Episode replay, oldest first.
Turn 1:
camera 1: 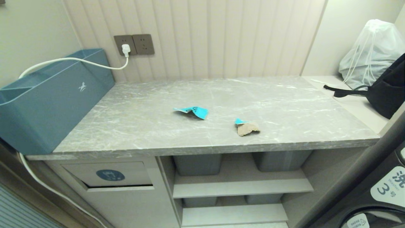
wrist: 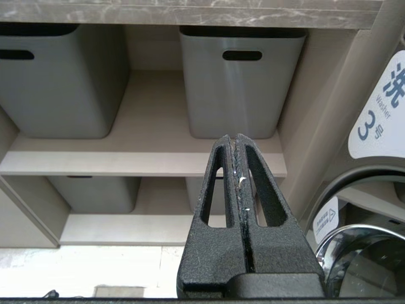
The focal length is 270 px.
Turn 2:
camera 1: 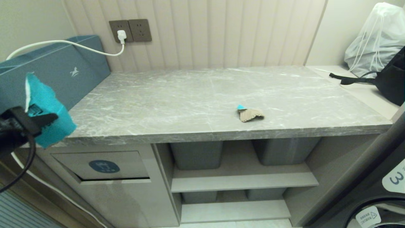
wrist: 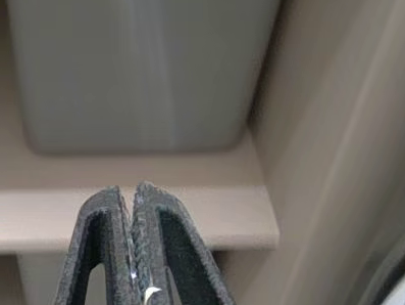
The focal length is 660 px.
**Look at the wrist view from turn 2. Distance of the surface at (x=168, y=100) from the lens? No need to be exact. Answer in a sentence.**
It's about 65cm away.

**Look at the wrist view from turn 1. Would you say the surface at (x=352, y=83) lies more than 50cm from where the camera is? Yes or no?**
no

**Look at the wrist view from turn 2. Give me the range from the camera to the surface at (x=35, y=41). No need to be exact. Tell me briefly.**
58cm, roughly.

